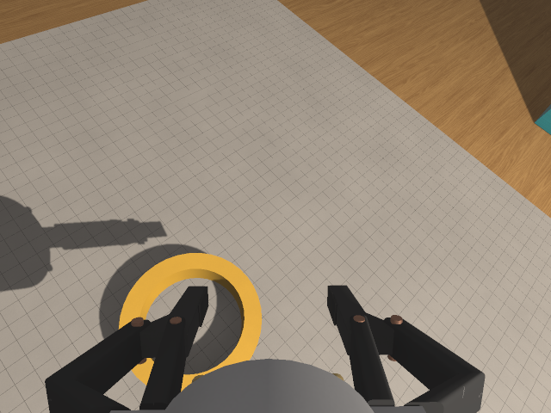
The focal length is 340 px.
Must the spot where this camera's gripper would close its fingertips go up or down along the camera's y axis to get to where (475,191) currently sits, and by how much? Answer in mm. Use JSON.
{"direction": "up", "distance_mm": 63}

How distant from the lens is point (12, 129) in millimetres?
331

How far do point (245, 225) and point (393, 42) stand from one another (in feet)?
6.72

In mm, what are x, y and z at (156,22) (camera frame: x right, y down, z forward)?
(-155, -239, 445)

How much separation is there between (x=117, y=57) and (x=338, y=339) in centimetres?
39.2

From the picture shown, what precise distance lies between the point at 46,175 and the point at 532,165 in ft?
6.59

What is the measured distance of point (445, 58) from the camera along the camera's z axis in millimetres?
1995

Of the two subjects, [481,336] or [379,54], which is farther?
[379,54]

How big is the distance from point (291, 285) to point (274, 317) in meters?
0.03

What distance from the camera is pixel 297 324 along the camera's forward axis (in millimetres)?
288

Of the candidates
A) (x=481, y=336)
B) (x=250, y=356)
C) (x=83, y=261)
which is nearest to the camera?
(x=250, y=356)

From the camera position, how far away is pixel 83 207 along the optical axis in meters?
0.30

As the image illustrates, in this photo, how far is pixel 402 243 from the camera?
1.138 feet

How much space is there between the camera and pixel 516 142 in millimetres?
1740

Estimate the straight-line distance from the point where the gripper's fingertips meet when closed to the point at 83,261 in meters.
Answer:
0.19

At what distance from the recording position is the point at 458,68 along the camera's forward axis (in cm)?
197.1

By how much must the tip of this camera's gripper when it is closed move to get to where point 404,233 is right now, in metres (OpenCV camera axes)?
(0.137, -0.018, 0.178)

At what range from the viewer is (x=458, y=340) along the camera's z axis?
30.7cm

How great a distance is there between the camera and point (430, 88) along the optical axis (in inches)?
72.20

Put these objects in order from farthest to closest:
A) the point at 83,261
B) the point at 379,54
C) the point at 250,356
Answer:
the point at 379,54, the point at 83,261, the point at 250,356

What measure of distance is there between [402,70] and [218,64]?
67.79 inches

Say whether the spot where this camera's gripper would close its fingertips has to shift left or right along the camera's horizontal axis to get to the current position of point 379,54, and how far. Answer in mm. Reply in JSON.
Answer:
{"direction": "right", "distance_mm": 580}

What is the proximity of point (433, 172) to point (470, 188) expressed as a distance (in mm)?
47

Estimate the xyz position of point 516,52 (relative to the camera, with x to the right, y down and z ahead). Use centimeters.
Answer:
(153.1, -98.3, 217.4)

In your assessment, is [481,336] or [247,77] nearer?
[481,336]

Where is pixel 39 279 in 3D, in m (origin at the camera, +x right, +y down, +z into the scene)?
(-0.187, 0.058, 0.270)
